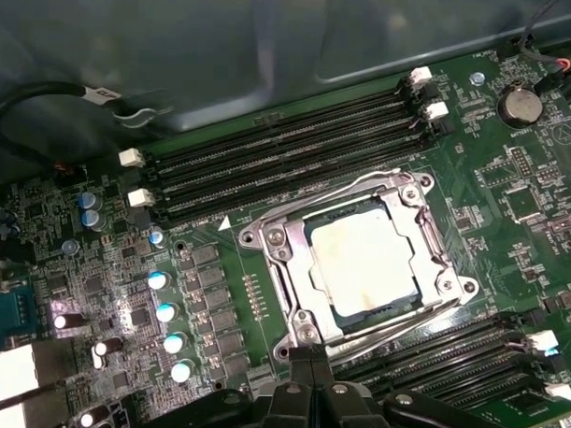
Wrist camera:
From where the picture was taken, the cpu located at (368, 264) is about 0.17m away.
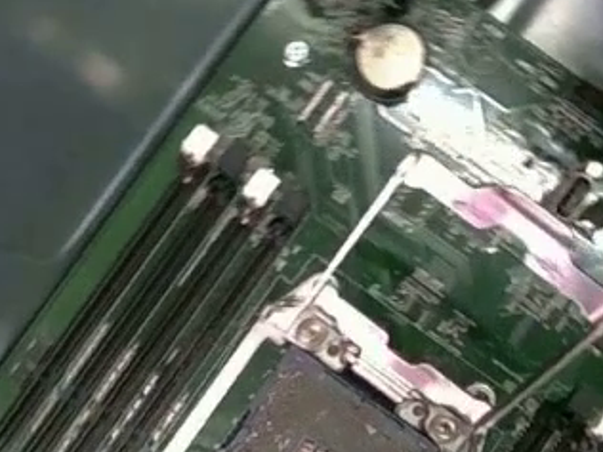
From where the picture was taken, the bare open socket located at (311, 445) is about 0.21m away.
